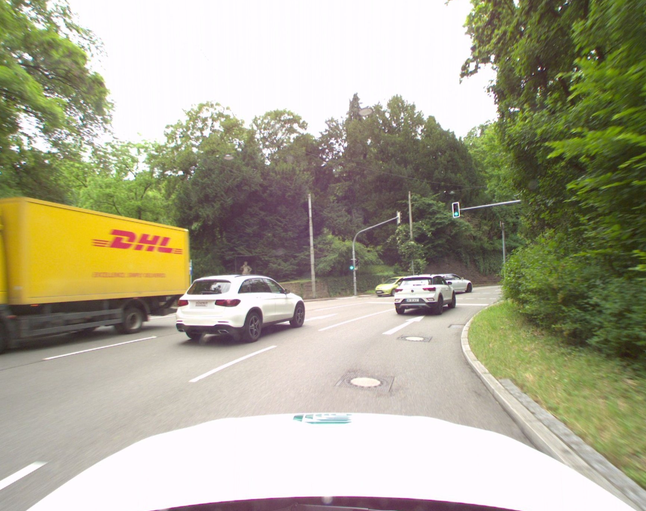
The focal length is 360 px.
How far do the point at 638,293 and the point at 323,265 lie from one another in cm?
2742

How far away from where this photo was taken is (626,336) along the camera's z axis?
474cm

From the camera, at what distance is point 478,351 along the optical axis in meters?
6.67

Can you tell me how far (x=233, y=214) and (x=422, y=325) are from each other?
29245mm

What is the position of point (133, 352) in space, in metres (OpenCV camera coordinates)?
(-3.93, 1.99, 7.38)

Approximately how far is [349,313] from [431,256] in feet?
78.7

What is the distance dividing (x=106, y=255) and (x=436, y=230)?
3260cm

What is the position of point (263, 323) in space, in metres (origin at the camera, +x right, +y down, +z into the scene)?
(-1.55, 1.76, 9.39)

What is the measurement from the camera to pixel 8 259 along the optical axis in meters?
7.80

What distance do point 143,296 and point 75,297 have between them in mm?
2376

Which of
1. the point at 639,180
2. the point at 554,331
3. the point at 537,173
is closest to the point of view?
the point at 639,180

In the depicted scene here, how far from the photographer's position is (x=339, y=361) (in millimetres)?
6612

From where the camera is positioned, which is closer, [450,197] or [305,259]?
[305,259]

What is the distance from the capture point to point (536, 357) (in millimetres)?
5540

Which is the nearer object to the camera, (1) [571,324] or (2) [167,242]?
(1) [571,324]

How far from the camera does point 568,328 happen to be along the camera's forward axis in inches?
221

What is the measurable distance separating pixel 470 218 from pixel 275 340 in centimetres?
3293

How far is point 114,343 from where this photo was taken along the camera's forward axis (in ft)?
28.0

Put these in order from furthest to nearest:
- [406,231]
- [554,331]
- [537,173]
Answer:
1. [406,231]
2. [537,173]
3. [554,331]

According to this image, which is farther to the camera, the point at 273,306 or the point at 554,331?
the point at 273,306

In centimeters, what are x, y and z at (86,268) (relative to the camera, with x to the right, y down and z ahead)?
(-580, 33, 881)

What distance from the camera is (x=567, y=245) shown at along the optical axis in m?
6.88

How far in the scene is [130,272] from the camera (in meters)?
10.1
